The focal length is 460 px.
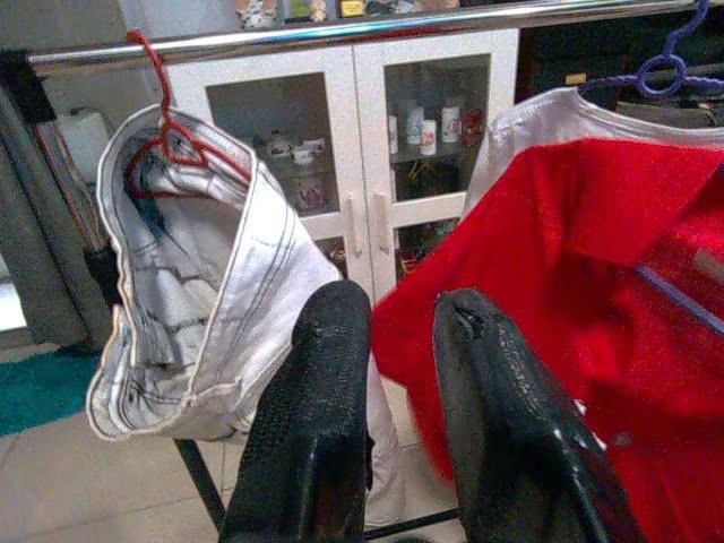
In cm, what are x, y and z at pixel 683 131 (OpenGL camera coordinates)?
(31.4, 13.7, -45.0)

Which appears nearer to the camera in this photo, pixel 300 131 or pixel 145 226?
pixel 145 226

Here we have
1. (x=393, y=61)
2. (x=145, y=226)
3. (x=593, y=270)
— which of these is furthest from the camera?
(x=393, y=61)

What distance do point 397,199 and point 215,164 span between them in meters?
0.721

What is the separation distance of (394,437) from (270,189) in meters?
0.311

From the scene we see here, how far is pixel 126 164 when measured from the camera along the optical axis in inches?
18.27

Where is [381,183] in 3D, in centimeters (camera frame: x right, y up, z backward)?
(3.9, 19.2, -101.8)

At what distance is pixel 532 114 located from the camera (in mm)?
518

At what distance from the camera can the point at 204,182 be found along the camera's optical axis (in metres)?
0.421

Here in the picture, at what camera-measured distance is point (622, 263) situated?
0.315 meters

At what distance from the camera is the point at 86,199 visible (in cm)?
41.0

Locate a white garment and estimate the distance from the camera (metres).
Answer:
(216, 304), 0.301 metres

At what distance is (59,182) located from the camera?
1.320 ft

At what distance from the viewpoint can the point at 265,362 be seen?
13.80 inches

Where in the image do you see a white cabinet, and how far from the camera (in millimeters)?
(373, 135), 964 millimeters

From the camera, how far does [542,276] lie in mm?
362

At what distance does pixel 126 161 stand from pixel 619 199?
0.442 meters

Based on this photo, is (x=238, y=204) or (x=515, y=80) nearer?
(x=238, y=204)

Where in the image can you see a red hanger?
[163,130]

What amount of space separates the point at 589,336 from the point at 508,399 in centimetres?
33.0
